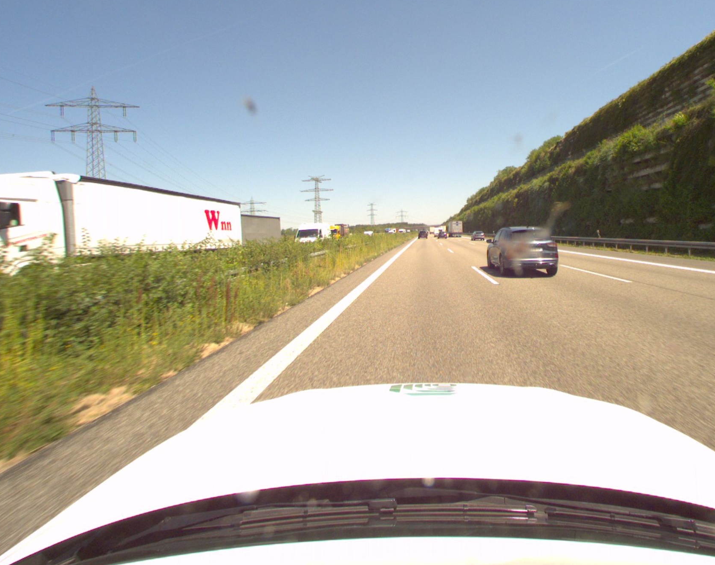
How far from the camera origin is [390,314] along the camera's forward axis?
7701mm

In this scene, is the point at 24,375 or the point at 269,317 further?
the point at 269,317

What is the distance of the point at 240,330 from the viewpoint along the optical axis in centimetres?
688

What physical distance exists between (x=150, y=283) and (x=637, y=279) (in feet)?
39.8

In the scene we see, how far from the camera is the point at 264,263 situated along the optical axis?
1085cm

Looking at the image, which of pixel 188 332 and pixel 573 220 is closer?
pixel 188 332

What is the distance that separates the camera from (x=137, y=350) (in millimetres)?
5142

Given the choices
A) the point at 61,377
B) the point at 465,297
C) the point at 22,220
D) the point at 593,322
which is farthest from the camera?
the point at 22,220

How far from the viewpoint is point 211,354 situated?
18.8ft

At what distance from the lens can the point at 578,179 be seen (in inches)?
1628

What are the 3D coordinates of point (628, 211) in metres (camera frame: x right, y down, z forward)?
(21.42, -5.36, 29.43)

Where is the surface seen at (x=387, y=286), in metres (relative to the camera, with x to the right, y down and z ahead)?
(0.93, 0.07, 11.75)

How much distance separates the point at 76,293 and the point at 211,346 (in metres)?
1.66

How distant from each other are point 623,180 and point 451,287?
29.4m

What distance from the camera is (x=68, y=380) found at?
168 inches

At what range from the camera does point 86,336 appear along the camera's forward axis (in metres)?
5.52

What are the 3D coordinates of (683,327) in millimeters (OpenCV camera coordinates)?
(4912, 695, 5693)

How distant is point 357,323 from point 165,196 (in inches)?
680

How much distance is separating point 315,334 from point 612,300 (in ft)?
20.1

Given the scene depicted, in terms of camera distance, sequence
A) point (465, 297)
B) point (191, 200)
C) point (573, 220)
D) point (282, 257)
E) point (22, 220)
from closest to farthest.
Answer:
1. point (465, 297)
2. point (282, 257)
3. point (22, 220)
4. point (191, 200)
5. point (573, 220)

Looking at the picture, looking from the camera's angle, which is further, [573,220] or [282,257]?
[573,220]

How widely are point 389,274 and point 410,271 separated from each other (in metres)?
1.42

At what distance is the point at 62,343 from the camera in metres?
4.83
